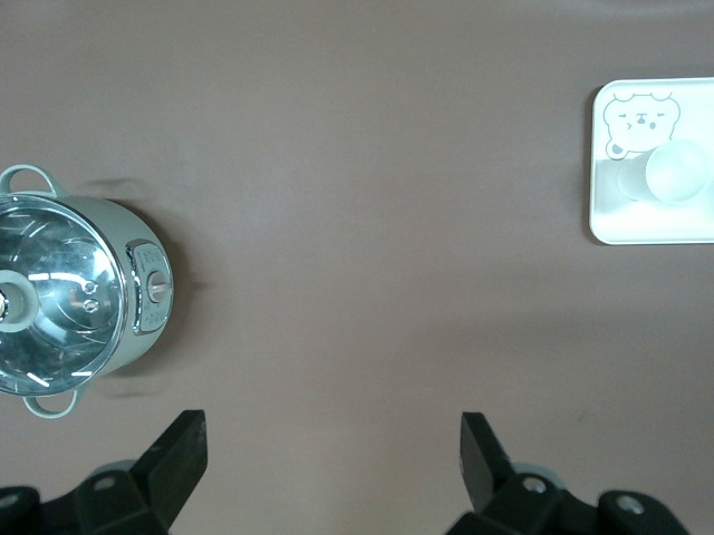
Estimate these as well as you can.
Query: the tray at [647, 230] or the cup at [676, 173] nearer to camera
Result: The cup
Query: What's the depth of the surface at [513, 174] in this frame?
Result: About 60.3 centimetres
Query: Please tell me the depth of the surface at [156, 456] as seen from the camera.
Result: About 12.0 centimetres
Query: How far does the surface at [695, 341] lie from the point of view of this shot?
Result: About 61.5 centimetres
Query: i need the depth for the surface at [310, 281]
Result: About 62.8 centimetres
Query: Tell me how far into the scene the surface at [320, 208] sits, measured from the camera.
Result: About 61.7 centimetres
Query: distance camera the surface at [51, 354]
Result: About 55.6 centimetres
